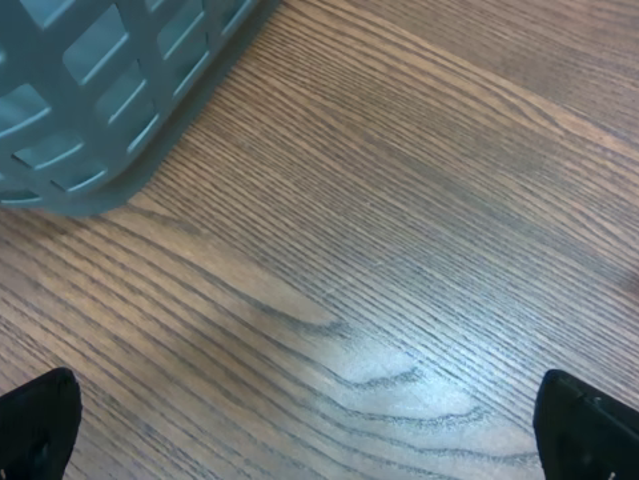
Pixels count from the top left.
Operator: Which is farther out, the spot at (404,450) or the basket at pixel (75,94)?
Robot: The spot at (404,450).
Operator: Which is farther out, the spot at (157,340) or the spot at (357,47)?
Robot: The spot at (357,47).
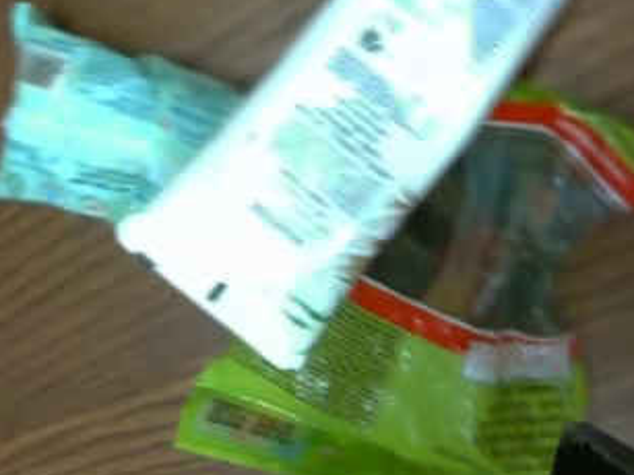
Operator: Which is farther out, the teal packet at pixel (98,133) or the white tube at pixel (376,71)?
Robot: The teal packet.
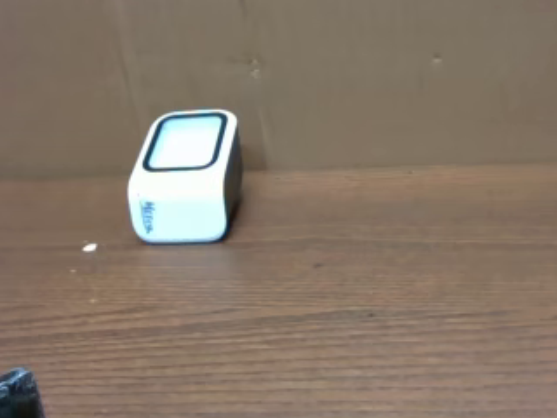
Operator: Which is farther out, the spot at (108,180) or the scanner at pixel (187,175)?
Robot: The spot at (108,180).
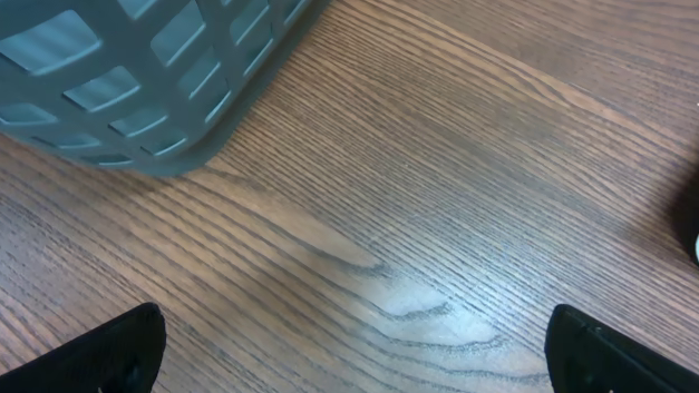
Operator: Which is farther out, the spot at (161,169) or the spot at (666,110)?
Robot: The spot at (666,110).
